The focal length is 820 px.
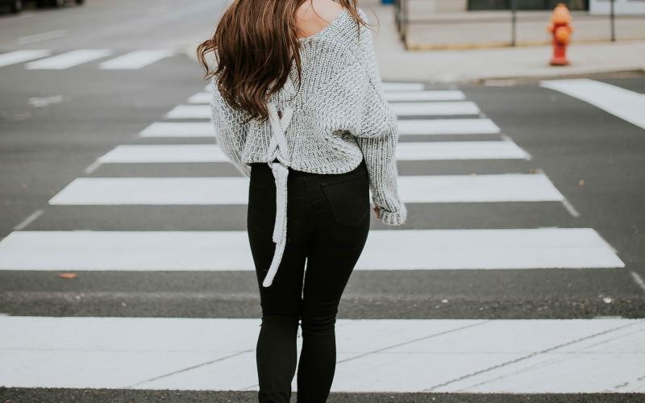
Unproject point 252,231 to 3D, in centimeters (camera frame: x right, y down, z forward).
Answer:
(-23, 10, 269)

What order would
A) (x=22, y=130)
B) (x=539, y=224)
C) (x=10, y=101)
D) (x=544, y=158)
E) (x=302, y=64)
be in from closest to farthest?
(x=302, y=64), (x=539, y=224), (x=544, y=158), (x=22, y=130), (x=10, y=101)

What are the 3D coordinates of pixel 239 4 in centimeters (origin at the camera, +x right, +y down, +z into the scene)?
(-24, -58, 241)

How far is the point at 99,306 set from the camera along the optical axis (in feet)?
15.3

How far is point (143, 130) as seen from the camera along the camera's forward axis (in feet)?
31.7

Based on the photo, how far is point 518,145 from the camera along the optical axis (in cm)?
856

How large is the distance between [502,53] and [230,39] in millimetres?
14036

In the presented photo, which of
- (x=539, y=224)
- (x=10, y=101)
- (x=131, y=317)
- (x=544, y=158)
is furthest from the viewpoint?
(x=10, y=101)

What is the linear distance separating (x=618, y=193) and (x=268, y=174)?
16.3 ft

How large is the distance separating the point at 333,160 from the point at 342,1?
0.49m

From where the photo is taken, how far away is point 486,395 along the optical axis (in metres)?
3.54

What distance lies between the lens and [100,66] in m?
15.3

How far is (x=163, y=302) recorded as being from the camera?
185 inches

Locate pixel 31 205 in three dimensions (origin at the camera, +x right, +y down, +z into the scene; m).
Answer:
(-2.41, 0.03, 6.74)

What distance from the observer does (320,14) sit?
2.46m

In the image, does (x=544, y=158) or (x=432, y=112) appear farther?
(x=432, y=112)

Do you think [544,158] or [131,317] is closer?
[131,317]

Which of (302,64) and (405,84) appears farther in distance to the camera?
(405,84)

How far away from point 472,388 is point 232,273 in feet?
6.52

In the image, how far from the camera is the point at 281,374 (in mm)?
2732

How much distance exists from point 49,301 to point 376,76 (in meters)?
2.90

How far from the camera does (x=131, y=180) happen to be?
748 centimetres

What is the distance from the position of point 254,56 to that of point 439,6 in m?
25.3
